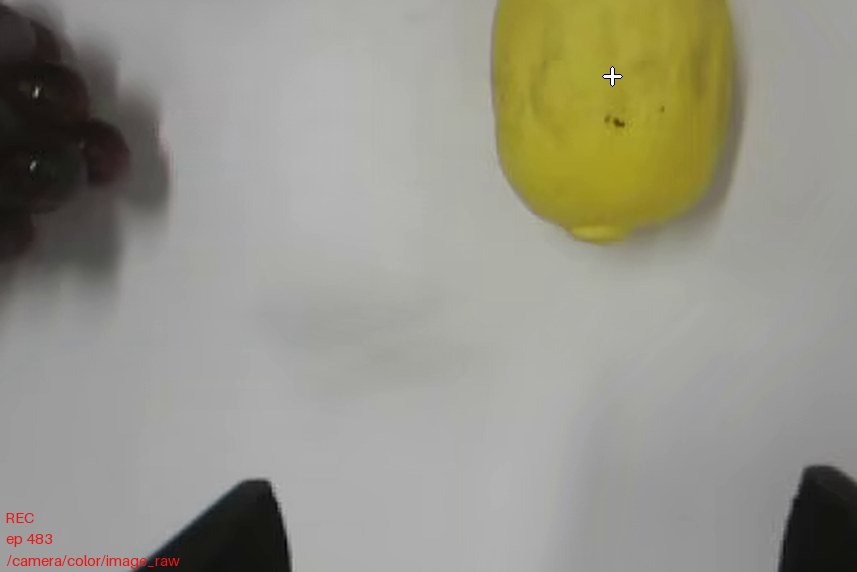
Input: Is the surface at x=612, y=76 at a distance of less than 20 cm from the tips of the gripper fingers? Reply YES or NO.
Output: YES
